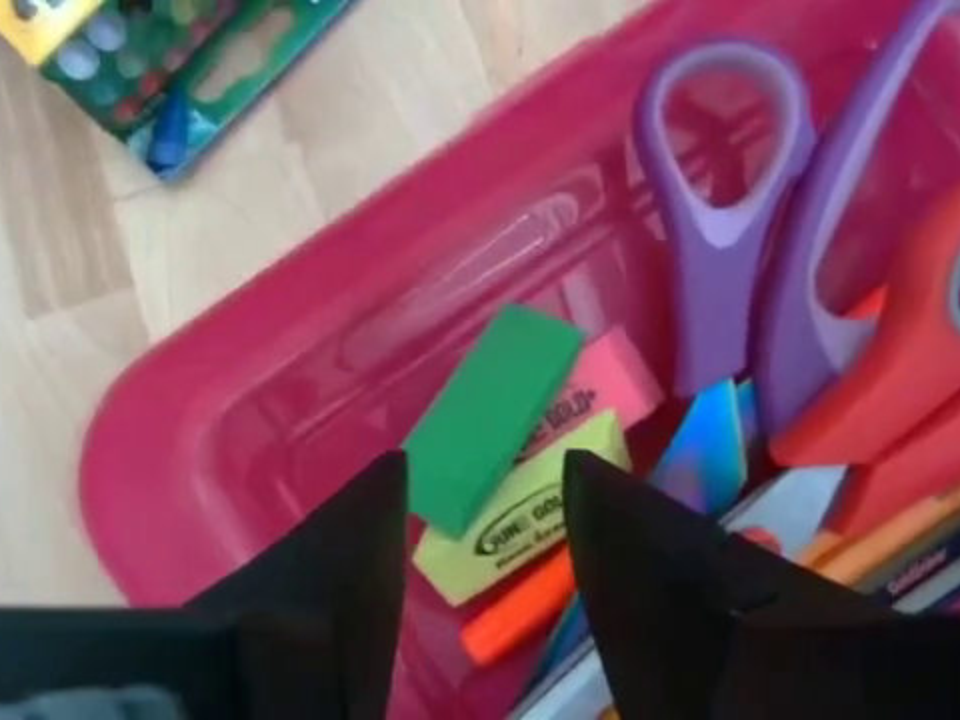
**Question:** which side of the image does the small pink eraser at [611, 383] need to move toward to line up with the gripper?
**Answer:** left

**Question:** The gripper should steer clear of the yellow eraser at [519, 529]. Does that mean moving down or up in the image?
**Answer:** up

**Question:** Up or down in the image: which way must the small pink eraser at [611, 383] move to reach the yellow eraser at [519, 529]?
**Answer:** down

